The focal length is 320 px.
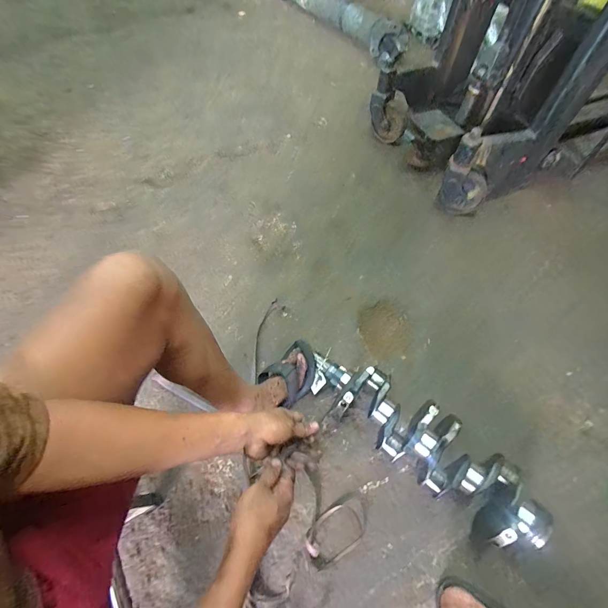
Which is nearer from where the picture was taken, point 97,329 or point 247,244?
point 97,329

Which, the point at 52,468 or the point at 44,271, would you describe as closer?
the point at 52,468

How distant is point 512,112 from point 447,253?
22.62 inches

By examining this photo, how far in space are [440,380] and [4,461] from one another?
84.2cm

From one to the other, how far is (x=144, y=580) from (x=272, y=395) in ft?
1.434

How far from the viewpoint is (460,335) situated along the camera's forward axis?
894mm

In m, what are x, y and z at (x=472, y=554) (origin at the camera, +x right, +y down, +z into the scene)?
(0.346, 0.515, 0.651)

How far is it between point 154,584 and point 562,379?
106.1 cm

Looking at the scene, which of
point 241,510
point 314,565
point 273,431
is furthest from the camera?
point 314,565

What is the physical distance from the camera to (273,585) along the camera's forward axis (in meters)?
0.628

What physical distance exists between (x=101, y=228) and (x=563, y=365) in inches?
59.27

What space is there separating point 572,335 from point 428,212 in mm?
570

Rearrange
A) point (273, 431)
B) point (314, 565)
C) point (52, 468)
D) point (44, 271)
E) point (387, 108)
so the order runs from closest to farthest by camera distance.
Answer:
point (52, 468) → point (273, 431) → point (314, 565) → point (44, 271) → point (387, 108)

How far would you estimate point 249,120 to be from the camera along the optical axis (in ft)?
4.412

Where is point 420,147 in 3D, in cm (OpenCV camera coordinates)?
(41.8, -55.8, 113.3)

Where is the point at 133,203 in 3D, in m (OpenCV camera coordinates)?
(-0.657, -0.389, 1.220)

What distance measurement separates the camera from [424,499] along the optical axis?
0.697 metres

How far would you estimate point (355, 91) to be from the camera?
4.874 feet

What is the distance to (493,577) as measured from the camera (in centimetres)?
63.0

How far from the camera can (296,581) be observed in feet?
2.065

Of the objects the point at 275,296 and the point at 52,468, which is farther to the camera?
the point at 275,296

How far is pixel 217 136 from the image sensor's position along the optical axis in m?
1.342

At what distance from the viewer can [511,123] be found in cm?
114.1
